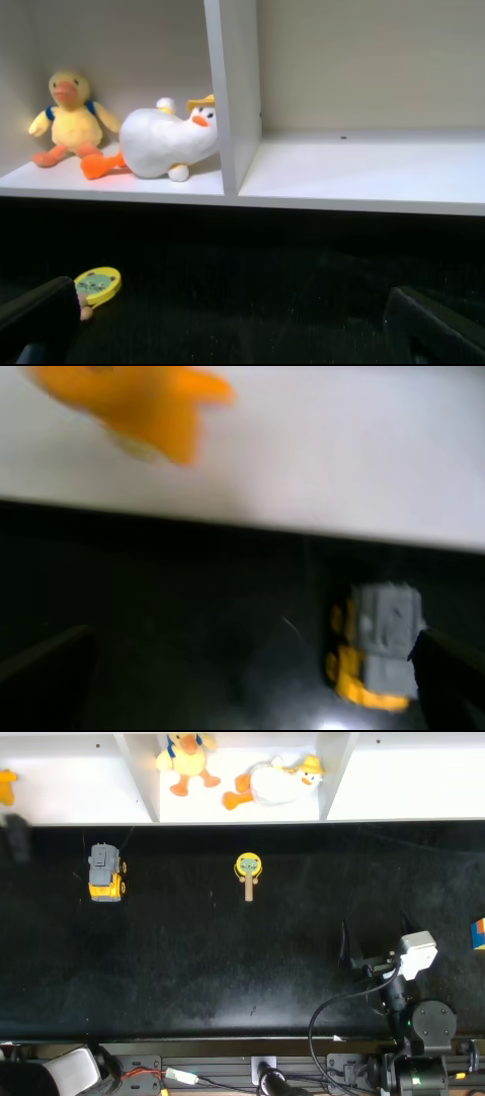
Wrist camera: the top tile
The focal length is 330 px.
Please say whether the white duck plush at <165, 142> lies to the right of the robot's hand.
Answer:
no
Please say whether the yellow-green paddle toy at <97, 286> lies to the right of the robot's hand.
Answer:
no
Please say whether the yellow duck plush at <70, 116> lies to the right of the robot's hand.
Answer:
no
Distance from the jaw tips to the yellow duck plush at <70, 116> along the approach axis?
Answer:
34.8 cm
